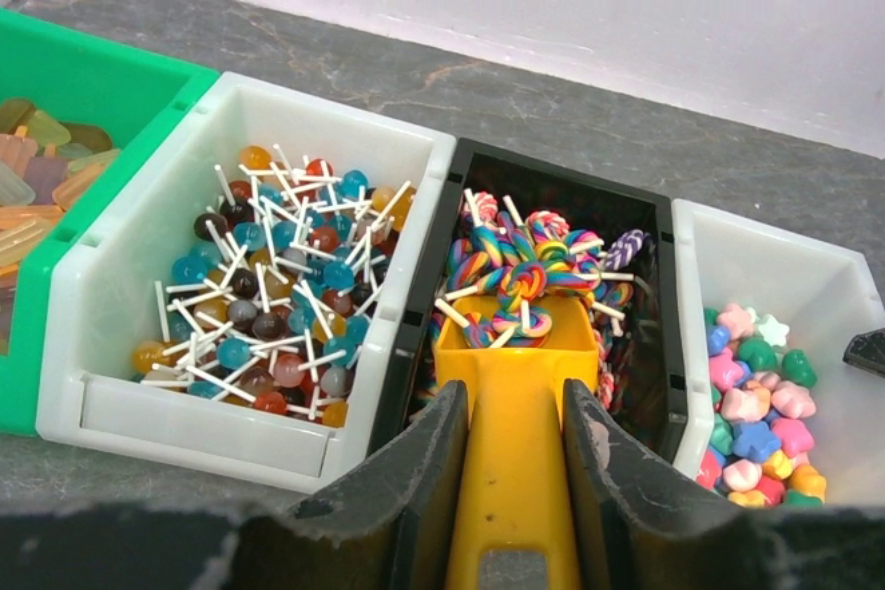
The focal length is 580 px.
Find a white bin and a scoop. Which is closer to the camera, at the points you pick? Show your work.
White bin: at (103, 414), depth ≈ 21.4 cm
Scoop: at (512, 514), depth ≈ 10.5 cm
Depths: 10.5 < 21.4
Closer to the camera: scoop
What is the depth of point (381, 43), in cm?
48.1
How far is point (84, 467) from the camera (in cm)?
23.6
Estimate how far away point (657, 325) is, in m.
0.261
